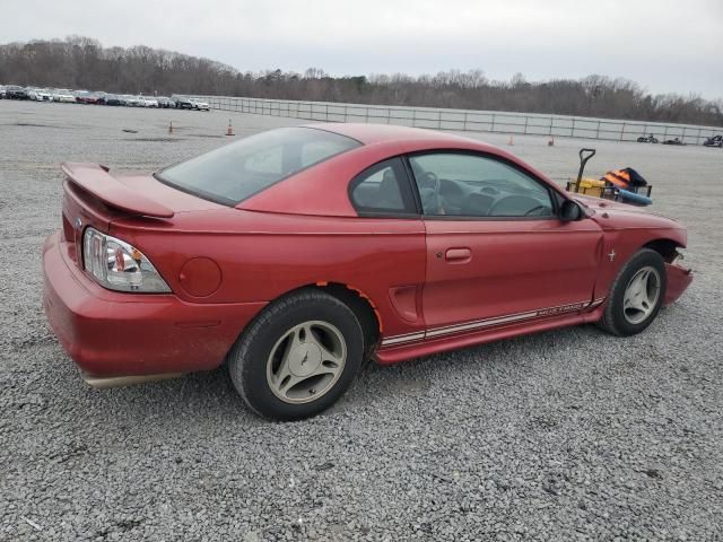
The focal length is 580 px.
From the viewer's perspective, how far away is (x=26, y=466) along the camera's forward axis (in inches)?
96.0

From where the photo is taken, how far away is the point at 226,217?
2.60 m

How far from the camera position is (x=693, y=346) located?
4.29m

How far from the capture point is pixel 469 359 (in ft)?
12.5

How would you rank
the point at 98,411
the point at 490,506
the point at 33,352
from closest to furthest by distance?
the point at 490,506 → the point at 98,411 → the point at 33,352

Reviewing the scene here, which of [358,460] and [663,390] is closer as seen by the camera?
[358,460]

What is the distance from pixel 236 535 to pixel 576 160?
2105 cm

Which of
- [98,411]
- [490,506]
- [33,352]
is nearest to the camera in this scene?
[490,506]

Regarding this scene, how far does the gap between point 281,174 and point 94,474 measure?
5.36ft

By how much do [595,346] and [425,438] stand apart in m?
1.93

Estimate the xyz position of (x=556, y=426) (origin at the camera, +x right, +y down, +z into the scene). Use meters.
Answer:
(1.03, 0.82, 3.05)

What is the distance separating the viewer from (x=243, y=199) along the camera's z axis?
2.79 metres

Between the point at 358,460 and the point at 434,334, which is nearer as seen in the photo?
the point at 358,460

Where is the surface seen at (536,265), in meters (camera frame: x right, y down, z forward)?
(1.08, -0.03, 3.58)

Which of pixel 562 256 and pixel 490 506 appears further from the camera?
pixel 562 256

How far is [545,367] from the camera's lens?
3771 millimetres

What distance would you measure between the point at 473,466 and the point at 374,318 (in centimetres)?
88

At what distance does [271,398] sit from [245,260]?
0.72 metres

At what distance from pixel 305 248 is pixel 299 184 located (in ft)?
1.18

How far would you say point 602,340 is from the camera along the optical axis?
4.29 m

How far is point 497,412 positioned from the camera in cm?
316

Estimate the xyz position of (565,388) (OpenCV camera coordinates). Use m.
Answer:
(1.23, 0.71, 3.49)

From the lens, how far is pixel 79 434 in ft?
8.82
